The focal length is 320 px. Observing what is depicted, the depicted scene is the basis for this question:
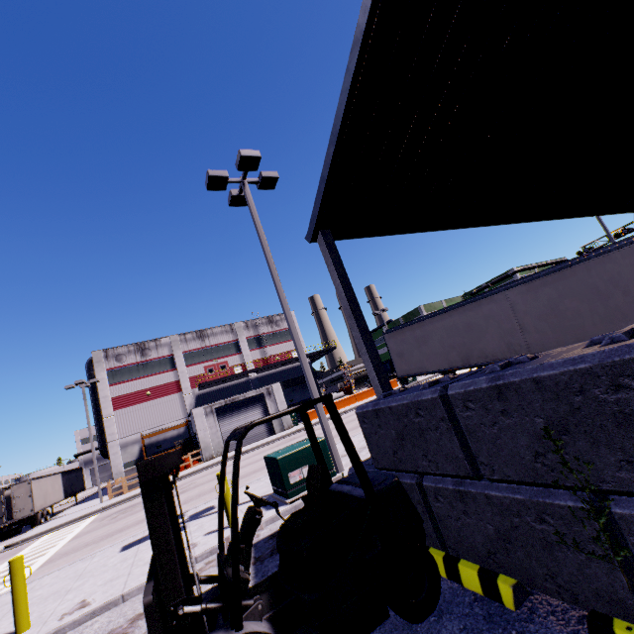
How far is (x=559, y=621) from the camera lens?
97.3 inches

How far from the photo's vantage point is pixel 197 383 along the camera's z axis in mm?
38406

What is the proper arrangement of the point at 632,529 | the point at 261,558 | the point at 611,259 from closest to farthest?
the point at 632,529 → the point at 261,558 → the point at 611,259

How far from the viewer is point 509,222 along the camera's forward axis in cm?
1040

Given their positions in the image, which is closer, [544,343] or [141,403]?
[544,343]

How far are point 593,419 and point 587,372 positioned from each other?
34cm

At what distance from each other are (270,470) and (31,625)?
4.98 metres

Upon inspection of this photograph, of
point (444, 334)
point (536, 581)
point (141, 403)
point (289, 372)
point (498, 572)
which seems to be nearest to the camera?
point (536, 581)

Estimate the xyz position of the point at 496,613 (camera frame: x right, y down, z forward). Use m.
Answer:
(1.55, 2.56, 2.74)

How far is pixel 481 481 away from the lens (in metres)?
3.24

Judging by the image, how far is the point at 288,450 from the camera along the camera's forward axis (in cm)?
804

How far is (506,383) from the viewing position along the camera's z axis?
108 inches

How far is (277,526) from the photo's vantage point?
6.68 meters

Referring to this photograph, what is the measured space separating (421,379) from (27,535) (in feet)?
115

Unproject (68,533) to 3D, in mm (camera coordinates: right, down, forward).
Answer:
(-13430, 11715, 17156)

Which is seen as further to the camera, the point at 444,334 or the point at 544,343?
the point at 444,334

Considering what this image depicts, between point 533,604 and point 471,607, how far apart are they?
0.52 meters

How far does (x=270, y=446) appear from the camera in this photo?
2505 cm

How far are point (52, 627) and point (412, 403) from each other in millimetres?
7122

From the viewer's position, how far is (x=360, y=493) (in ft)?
11.0

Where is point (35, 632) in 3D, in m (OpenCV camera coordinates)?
(-4.76, 5.33, 5.35)

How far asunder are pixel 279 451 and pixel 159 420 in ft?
108

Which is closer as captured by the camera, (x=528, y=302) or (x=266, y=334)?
(x=528, y=302)
